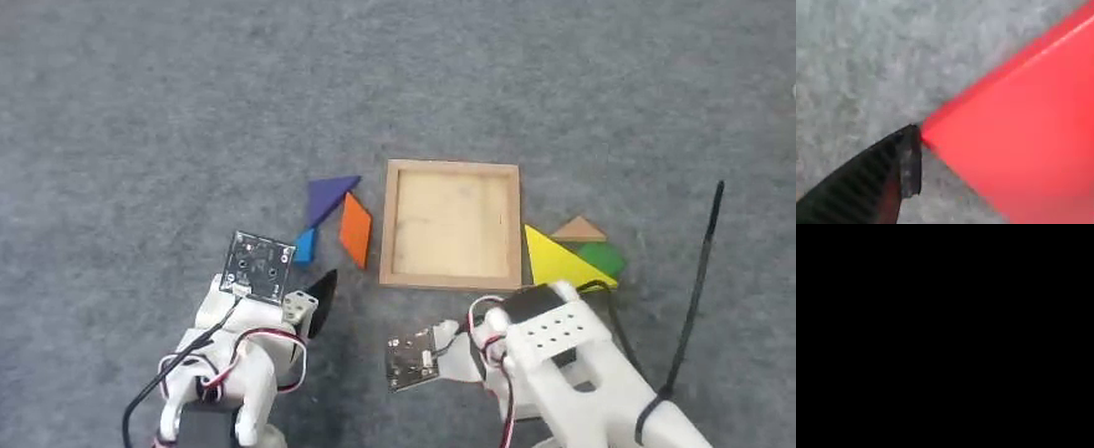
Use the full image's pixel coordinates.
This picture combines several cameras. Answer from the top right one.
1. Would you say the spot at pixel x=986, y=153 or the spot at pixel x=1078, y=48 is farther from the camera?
The spot at pixel x=986, y=153.
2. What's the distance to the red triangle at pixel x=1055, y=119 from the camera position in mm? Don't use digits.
One hundred seven millimetres.
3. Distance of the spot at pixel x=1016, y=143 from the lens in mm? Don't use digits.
One hundred thirteen millimetres.
